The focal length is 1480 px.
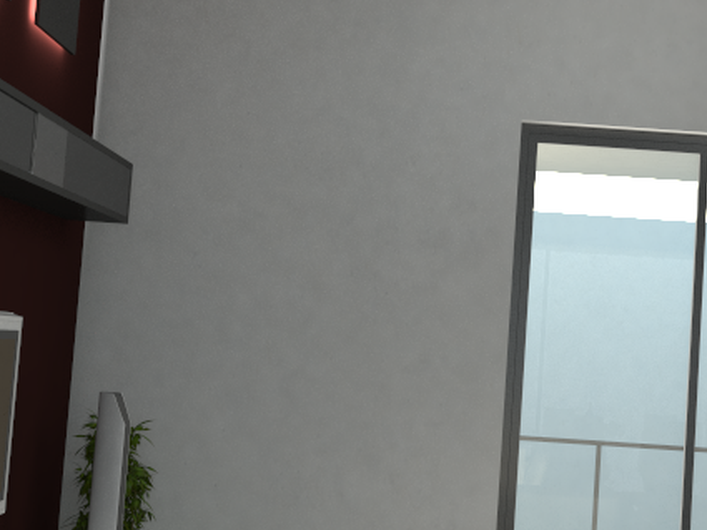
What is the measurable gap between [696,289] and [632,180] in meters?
0.67

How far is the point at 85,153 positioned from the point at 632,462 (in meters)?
3.31

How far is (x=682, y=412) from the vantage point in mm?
7733

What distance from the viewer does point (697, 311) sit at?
7.76 metres

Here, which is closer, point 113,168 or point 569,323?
point 113,168

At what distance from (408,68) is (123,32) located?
1.52 m

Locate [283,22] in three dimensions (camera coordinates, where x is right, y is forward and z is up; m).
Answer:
(-0.37, 7.84, 1.29)

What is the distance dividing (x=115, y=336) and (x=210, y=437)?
724 mm

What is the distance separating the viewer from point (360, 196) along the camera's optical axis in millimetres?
7769

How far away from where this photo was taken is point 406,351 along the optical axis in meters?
7.71

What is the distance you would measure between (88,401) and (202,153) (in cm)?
141

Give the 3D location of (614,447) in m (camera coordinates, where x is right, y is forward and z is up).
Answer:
(1.38, 7.74, -0.96)

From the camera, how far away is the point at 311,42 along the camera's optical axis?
7.83 meters

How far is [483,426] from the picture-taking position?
7.67 m

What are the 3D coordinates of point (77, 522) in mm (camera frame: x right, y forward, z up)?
(-1319, 7218, -1235)

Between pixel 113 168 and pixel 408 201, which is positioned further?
pixel 408 201

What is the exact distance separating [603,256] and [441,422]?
1.23 meters

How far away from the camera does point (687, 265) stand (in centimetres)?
778

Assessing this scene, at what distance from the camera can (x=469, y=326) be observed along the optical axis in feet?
25.3

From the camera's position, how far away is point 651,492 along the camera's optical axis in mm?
7717
